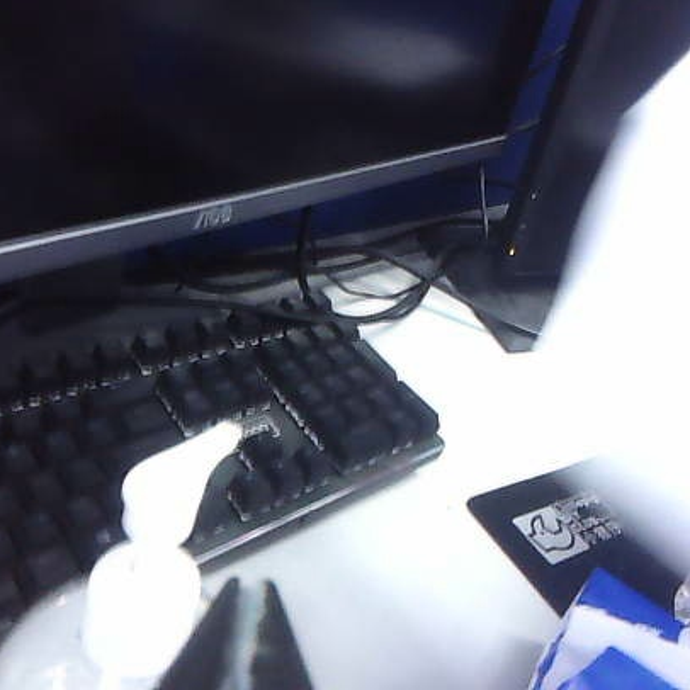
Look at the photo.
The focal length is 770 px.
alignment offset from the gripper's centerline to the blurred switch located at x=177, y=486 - Left by 29 millimetres; down by 60 millimetres.
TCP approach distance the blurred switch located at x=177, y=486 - 81 millimetres.
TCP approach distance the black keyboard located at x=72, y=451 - 210 millimetres.
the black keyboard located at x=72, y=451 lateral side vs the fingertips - Left.
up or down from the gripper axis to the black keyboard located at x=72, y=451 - Down.
